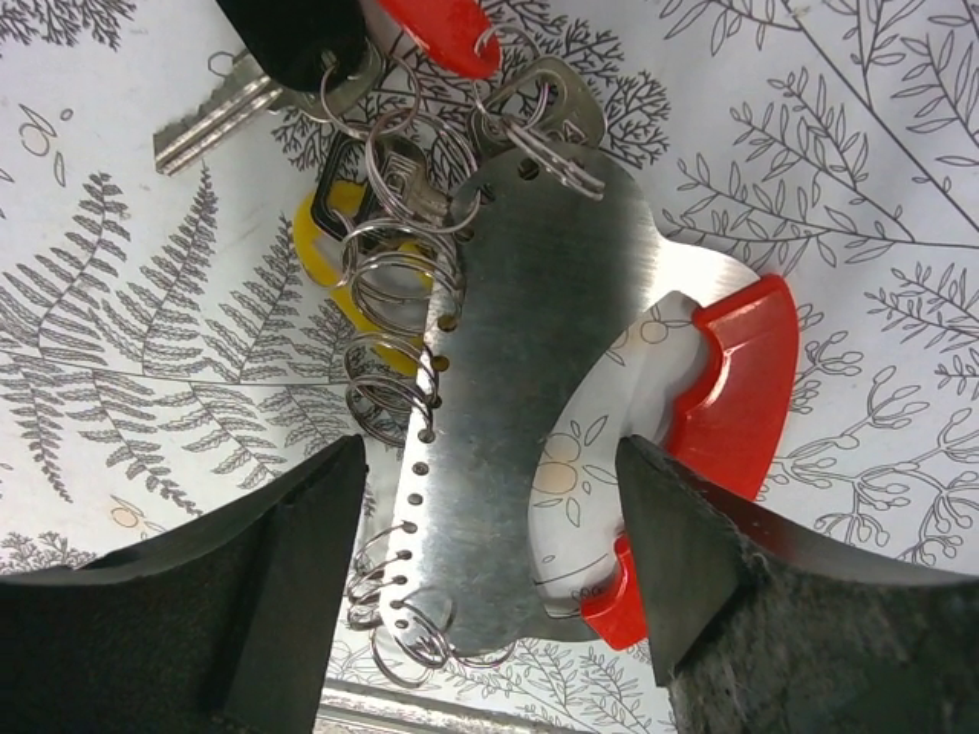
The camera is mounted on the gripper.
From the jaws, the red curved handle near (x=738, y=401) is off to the right as seen in the photo.
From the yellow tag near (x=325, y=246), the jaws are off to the right as seen in the photo.
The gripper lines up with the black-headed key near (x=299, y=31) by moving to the left.
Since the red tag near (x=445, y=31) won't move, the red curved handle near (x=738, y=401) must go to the left in the image to meet it.
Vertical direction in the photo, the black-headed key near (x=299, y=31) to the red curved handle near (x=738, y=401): down.
